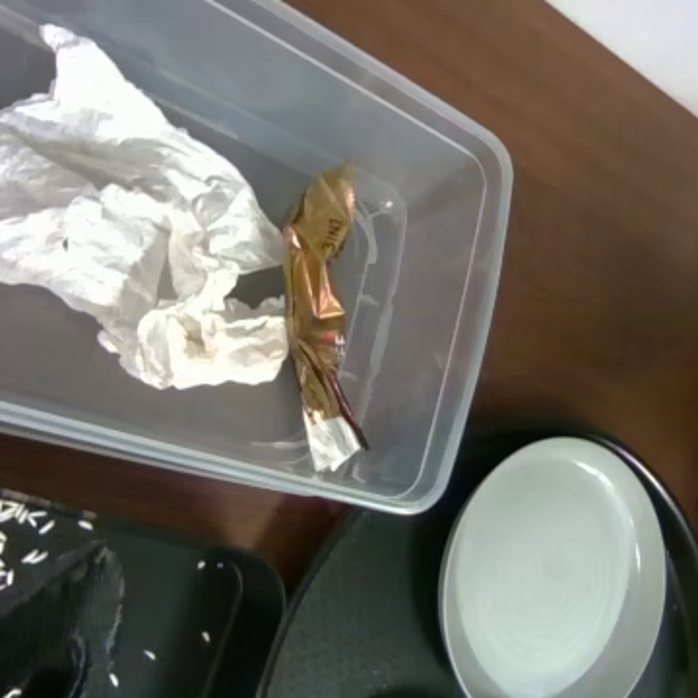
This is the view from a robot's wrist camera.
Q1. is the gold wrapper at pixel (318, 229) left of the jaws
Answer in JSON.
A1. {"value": true}

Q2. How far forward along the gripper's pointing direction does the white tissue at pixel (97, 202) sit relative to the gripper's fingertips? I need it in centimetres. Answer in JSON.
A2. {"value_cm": 19.2}

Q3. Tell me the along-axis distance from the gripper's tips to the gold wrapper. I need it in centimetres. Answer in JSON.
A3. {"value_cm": 25.2}

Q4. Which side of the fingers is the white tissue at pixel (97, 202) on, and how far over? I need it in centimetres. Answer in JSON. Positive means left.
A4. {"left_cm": 14.0}

